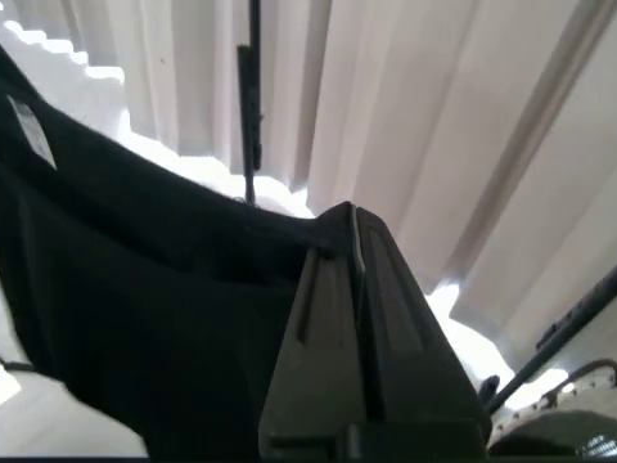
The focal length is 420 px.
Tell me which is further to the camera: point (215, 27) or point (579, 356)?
point (215, 27)

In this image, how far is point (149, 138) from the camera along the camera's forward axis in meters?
1.734

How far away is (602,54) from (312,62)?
69.0 centimetres

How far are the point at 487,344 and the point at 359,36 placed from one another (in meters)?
0.915

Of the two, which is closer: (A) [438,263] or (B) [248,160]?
(B) [248,160]

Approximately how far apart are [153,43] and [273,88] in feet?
1.674

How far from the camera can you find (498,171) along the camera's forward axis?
967 mm

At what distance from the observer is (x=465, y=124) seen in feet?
3.100

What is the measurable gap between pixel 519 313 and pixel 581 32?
0.682m

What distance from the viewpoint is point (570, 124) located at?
2.665ft

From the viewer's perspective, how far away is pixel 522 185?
94.0cm

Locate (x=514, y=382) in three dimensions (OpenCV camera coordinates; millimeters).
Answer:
(394, 289, 788)

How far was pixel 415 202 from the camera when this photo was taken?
1.144m

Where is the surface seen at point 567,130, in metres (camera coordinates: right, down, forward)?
(0.516, -0.202, 0.821)

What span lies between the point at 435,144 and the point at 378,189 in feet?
0.745

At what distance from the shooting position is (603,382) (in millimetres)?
665

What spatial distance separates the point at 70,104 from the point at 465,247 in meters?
1.747

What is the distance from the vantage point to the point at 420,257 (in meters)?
1.244

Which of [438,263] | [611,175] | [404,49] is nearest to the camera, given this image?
[611,175]

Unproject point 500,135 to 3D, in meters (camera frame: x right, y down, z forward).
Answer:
(0.424, -0.212, 0.914)

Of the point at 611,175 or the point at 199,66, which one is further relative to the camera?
the point at 199,66

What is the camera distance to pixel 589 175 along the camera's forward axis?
83.2 centimetres

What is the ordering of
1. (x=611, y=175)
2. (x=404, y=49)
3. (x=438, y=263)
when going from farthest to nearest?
(x=438, y=263)
(x=404, y=49)
(x=611, y=175)
